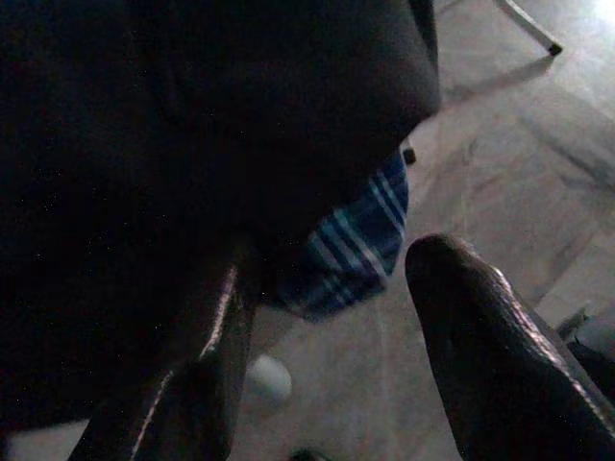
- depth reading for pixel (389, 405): 0.605 metres
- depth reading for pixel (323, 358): 0.639 metres
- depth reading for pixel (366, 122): 0.095 metres
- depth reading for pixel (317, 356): 0.641 metres
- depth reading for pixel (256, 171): 0.095 metres
